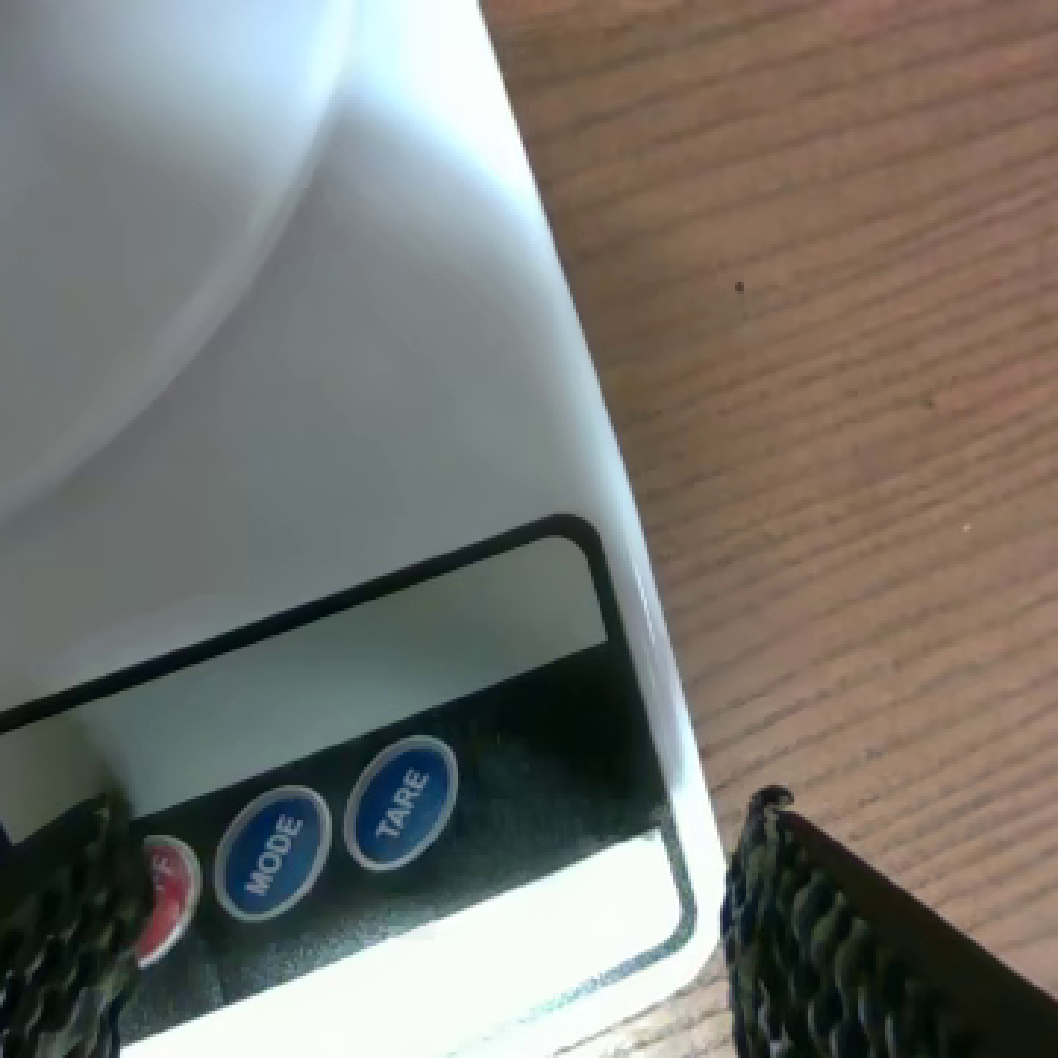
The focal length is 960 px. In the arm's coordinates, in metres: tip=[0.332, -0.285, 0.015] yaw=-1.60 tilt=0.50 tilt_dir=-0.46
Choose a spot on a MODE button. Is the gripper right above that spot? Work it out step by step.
MODE button: pixel (274, 856)
Going straight down, the gripper lands at: (419, 846)
Error right in the picture ≈ -0.015 m
Error up in the picture ≈ 0.000 m
Picture right, in the arm's axes = (cos(yaw), sin(yaw)) = (cos(-1.60), sin(-1.60)) = (-0.029, -1.000)
Picture up, in the arm's axes = (-sin(yaw), cos(yaw)) = (1.000, -0.029)
Move = error right × picture right + error up × picture up = -0.015 × (-0.029, -1.000) + 0.000 × (1.000, -0.029) = (0.000, 0.015) m
New position = tip + move = (0.332, -0.285) + (0.000, 0.015) = (0.332, -0.270) m
Length of the move = √(0.000² + 0.015²) = 0.015 m
Lined up (within 0.02 m)? 0.015 < 0.02, so yes
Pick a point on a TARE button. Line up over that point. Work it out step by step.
TARE button: pixel (401, 800)
Going straight down, the gripper lands at: (419, 846)
Error right in the picture ≈ -0.002 m
Error up in the picture ≈ 0.005 m
Picture right, in the arm's axes = (cos(yaw), sin(yaw)) = (cos(-1.60), sin(-1.60)) = (-0.029, -1.000)
Picture up, in the arm's axes = (-sin(yaw), cos(yaw)) = (1.000, -0.029)
Move = error right × picture right + error up × picture up = -0.002 × (-0.029, -1.000) + 0.005 × (1.000, -0.029) = (0.005, 0.002) m
New position = tip + move = (0.332, -0.285) + (0.005, 0.002) = (0.337, -0.283) m
Length of the move = √(0.005² + 0.002²) = 0.005 m
Lined up to begin with (within 0.02 m)? 0.005 < 0.02, so yes
